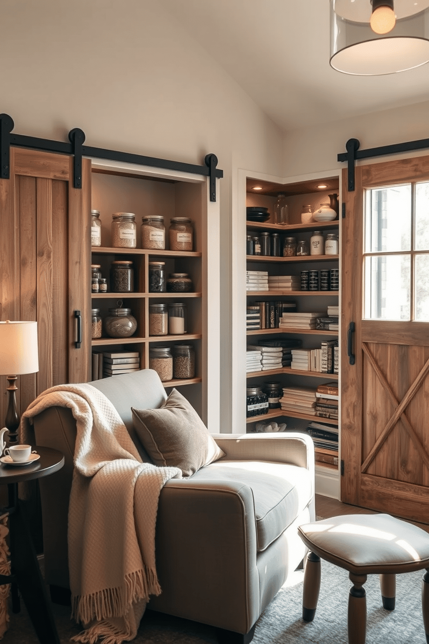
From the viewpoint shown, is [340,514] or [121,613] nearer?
[121,613]

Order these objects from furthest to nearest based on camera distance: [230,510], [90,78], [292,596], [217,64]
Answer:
[217,64] → [90,78] → [292,596] → [230,510]

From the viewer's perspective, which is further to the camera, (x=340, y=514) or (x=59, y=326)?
(x=340, y=514)

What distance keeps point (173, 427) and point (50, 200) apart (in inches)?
49.5

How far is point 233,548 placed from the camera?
7.18 feet

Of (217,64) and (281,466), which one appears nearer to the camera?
(281,466)

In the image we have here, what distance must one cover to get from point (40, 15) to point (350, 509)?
10.5 ft

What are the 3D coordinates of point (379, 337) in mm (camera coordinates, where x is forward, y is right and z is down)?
(3637, 978, 91)

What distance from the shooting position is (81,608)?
2.30 meters

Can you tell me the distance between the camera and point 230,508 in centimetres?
218

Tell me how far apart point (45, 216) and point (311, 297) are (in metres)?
2.12

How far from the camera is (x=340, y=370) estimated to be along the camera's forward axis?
382 cm

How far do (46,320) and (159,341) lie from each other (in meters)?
0.91

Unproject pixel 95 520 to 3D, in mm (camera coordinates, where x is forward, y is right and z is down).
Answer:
(2328, -452, 756)

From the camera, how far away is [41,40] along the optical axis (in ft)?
9.75

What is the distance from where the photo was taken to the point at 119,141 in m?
3.29

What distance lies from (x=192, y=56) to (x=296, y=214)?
1.39 metres

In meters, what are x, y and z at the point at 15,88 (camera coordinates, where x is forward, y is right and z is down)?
(2.90, -0.94, -1.11)

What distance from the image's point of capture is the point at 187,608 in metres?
2.30

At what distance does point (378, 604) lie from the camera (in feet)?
8.52

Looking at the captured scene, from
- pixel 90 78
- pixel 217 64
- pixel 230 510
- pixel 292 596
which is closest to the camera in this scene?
pixel 230 510

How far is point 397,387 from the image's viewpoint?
3582mm

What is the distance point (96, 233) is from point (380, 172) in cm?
169
